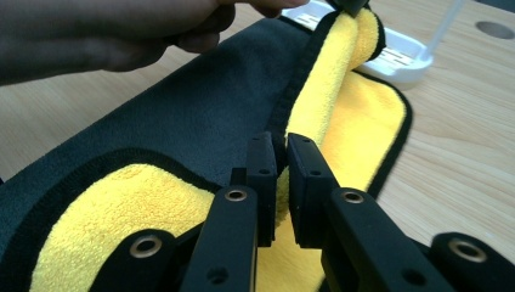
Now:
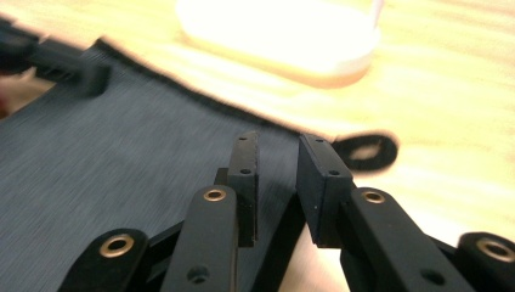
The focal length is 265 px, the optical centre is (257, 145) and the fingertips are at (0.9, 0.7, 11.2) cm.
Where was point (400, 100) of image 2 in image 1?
[440, 108]
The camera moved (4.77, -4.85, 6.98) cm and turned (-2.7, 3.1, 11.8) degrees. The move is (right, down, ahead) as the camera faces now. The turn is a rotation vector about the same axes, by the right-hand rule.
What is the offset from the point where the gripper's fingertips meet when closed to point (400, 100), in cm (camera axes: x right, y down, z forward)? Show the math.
Same point in image 1: (440, 108)
Lens distortion: small
With the camera's turn undone = (440, 108) rotated by (2.7, -3.1, -11.8) degrees = (409, 62)
Disparity in y = 62 - 100 = -38 px
Pixels from centre = 62 - 145 = -83 px
Depth = (focal length * move down - pixels from centre * move ahead) / disparity = (265 * (-4.85) - (-83) * 6.98) / (-38) = (-1285.25 - (-579.34)) / (-38) = -705.91 / (-38) = 18.6 cm
Right of the camera = (x - centre x) * depth / focal length = (400 - 257) * 18.6 / 265 = 10.0 cm
Down from the camera = (y - centre y) * depth / focal length = (100 - 145) * 18.6 / 265 = -3.2 cm
From the fingertips = (right, down, depth) - fingertips = (10.0, -3.2, 18.6) - (0.9, 0.7, 11.2) = (9.1, -3.9, 7.4) cm
Would closing now pinch that exact spot? no
